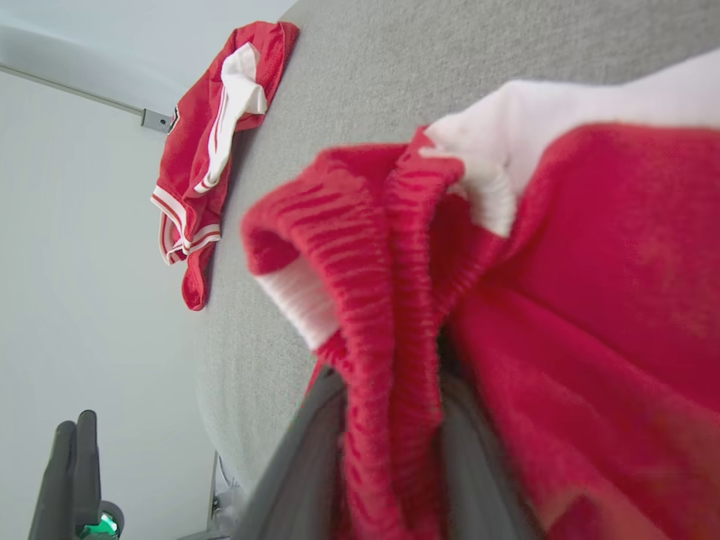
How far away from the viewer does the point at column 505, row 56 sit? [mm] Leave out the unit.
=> 137
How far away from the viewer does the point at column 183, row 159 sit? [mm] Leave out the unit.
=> 381
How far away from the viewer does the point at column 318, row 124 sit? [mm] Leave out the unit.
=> 253
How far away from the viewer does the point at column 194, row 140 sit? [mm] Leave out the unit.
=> 385
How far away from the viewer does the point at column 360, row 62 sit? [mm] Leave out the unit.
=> 225
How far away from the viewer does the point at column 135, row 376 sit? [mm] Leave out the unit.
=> 813
